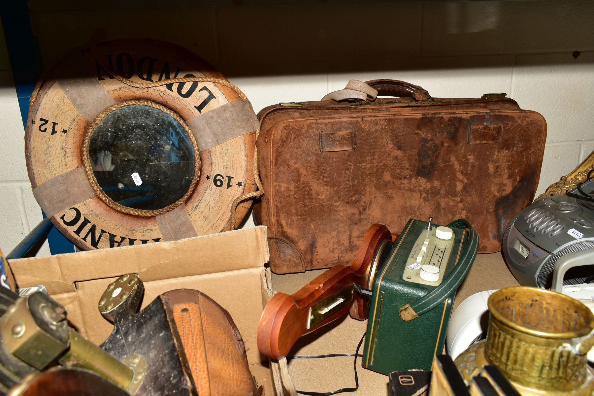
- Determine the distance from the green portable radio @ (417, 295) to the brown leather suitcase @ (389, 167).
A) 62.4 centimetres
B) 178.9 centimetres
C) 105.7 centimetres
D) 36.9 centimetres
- D) 36.9 centimetres
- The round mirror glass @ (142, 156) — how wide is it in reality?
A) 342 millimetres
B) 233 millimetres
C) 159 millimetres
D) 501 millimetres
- B) 233 millimetres
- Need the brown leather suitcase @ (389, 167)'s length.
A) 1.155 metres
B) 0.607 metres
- B) 0.607 metres
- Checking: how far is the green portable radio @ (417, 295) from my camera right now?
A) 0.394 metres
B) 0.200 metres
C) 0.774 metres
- C) 0.774 metres
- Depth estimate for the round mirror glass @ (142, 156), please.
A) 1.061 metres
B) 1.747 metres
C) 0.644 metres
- A) 1.061 metres
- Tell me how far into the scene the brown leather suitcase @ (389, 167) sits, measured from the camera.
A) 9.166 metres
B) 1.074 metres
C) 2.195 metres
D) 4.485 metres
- B) 1.074 metres
